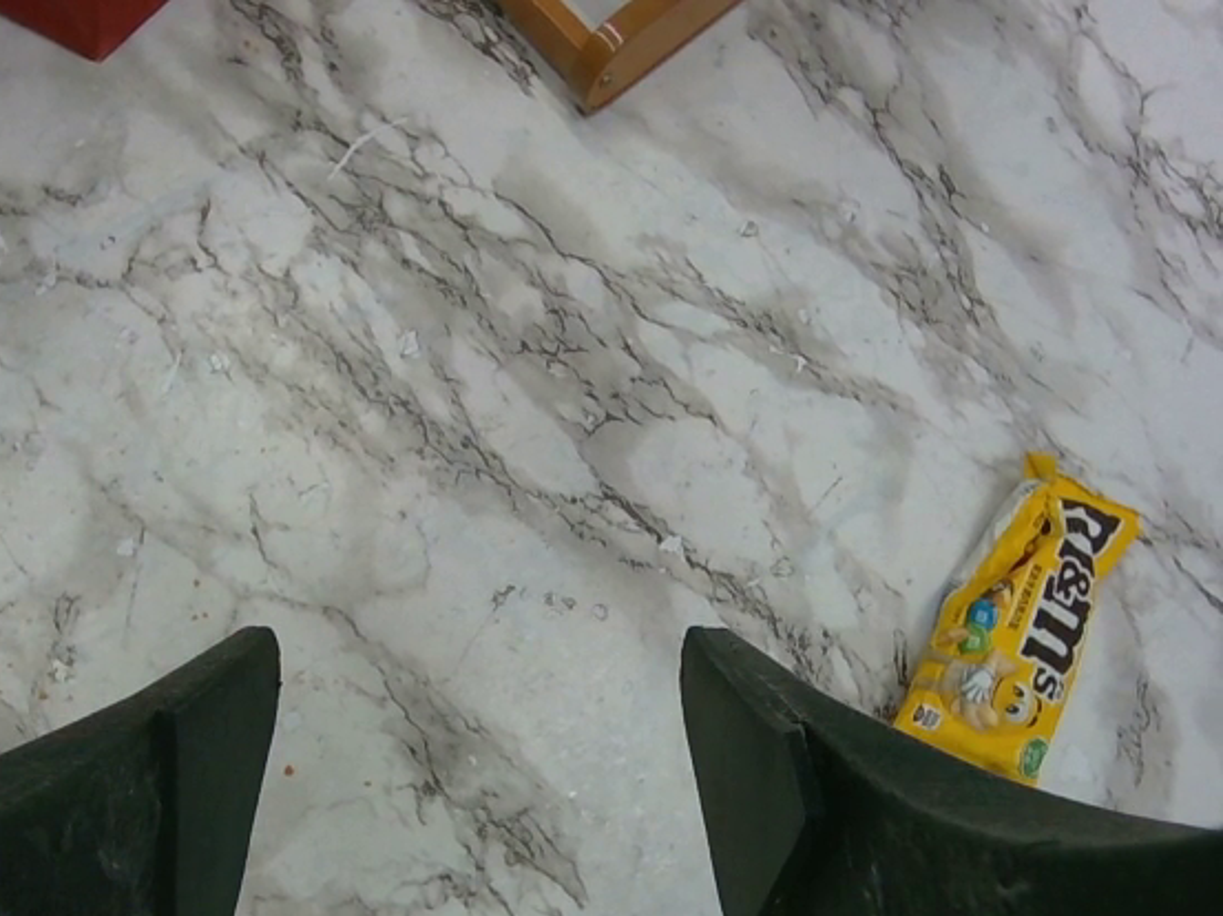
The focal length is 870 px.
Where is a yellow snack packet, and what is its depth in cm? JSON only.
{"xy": [994, 675], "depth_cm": 30.7}
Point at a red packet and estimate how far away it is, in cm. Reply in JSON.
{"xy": [100, 38], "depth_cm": 31.9}
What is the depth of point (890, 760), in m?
0.09
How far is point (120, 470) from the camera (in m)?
0.30
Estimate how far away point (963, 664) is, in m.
0.31
